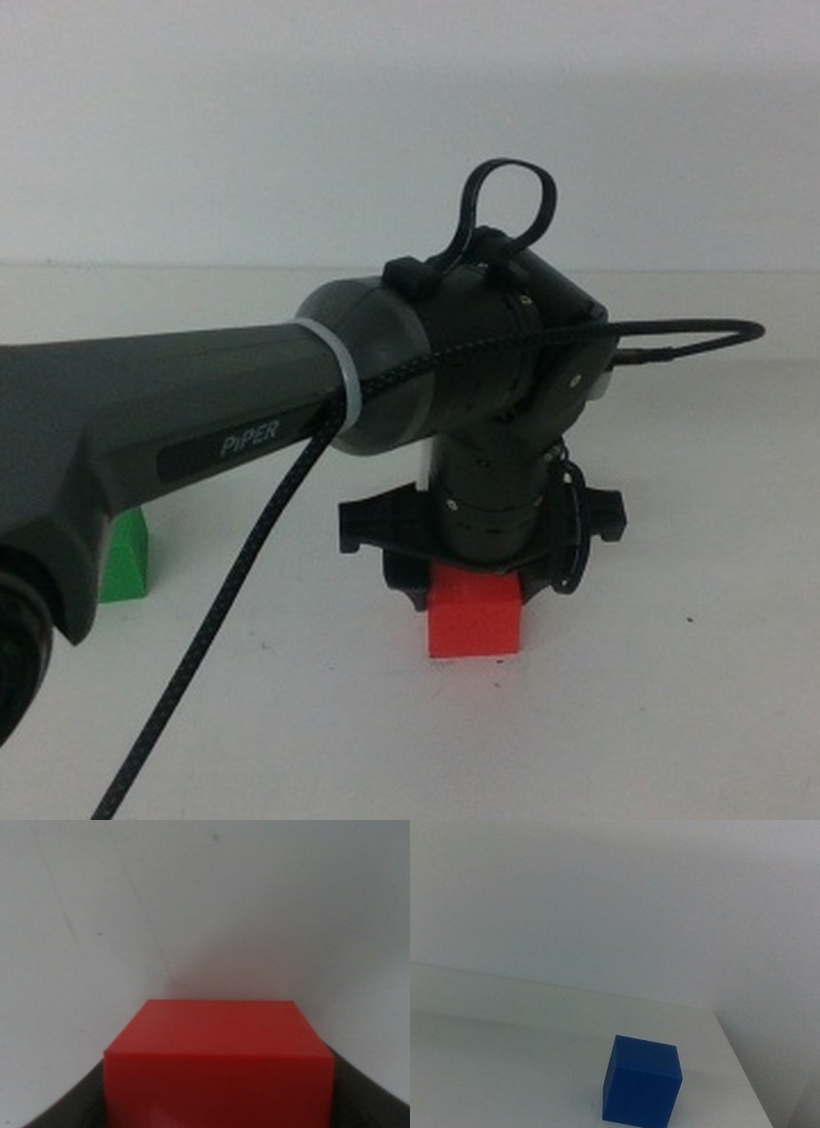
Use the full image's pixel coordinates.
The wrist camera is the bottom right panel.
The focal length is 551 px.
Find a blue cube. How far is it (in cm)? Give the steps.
Pixel: (641, 1083)
Endpoints: (634, 1126), (651, 1041)
Size in pixels = sqrt((651 - 634)**2 + (1126 - 1041)**2) = 87 px
Physical size ~ 6.7 cm
Depth = focal length * physical size / size in pixels = 551 * 6.7 / 87 = 42.4 cm
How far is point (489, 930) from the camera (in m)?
0.622
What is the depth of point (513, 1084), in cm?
45.5
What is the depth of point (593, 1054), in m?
0.523
